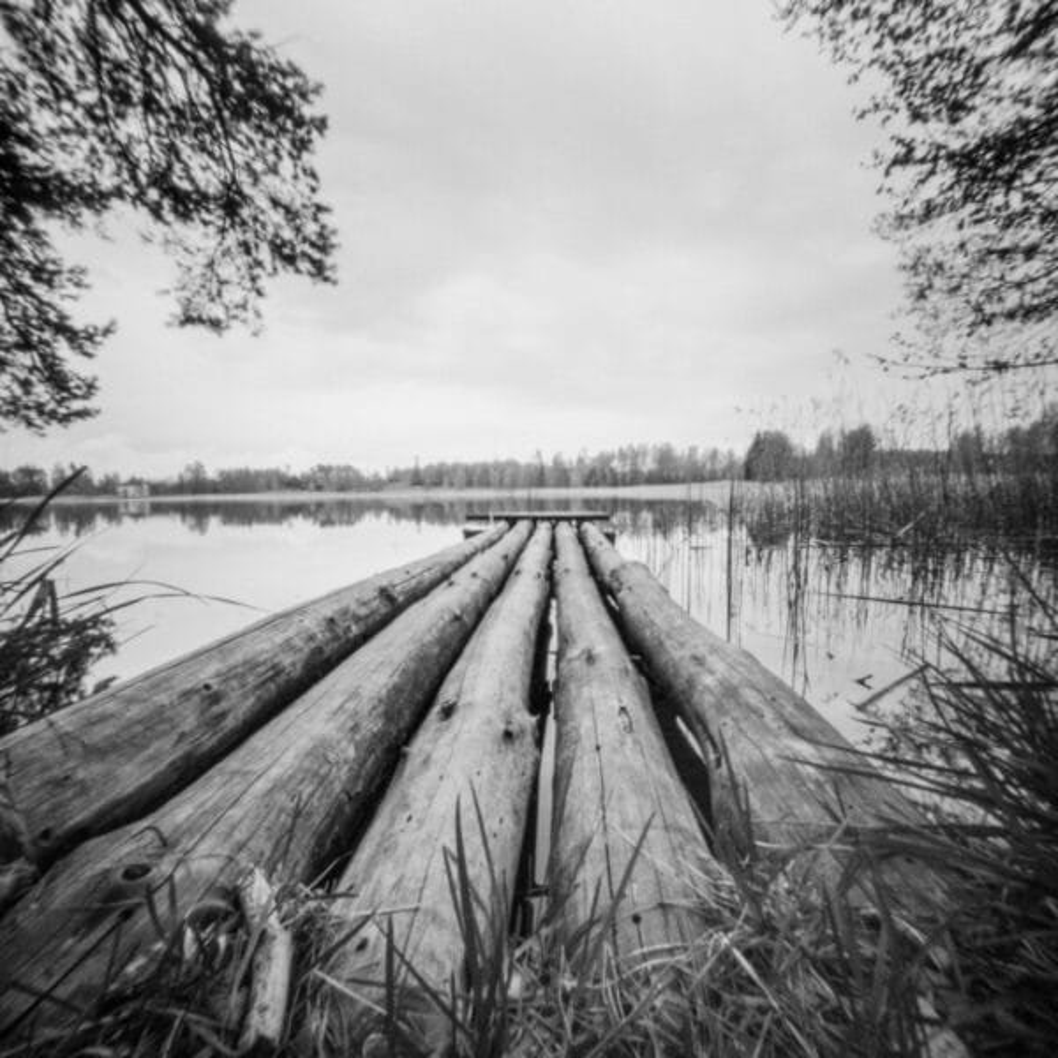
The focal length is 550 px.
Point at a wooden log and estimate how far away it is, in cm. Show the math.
Location: (422, 826)
Opposite edges: (353, 1048), (549, 529)
Size in pixels = √((549 − 353)² + (1048 − 529)²) = 555 px
Real size ≈ 110.0 cm
Distance from the camera = focal length × real size ÷ size in pixels = 550 × 110.0 ÷ 555 = 109.0 cm
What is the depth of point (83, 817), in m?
0.990
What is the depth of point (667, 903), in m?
0.868
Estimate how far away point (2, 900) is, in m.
0.821
